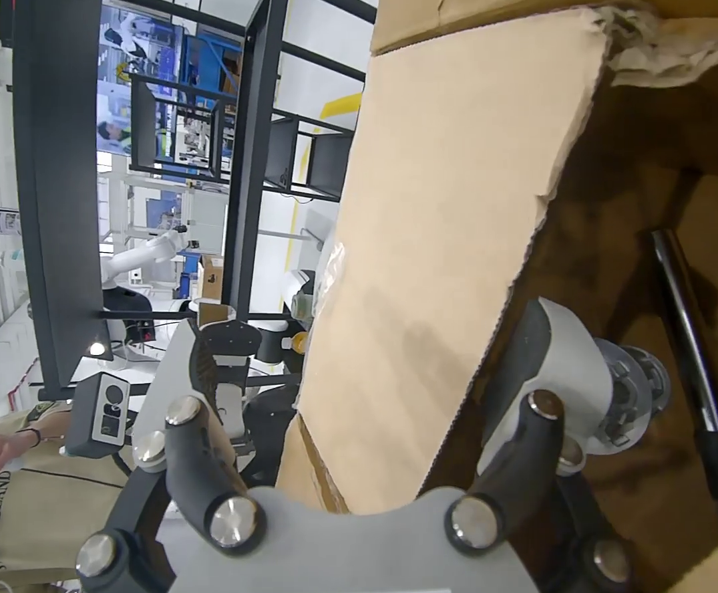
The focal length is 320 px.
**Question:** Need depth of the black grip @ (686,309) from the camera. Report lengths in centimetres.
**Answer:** 14.6

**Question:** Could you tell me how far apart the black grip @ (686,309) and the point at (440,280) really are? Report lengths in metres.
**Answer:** 0.140

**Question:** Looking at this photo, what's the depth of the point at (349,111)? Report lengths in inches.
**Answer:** 67.4

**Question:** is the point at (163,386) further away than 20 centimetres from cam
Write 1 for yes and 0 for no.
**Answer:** 0

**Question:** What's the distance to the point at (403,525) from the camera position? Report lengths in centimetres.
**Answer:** 5.8

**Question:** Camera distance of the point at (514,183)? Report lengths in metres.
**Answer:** 0.081

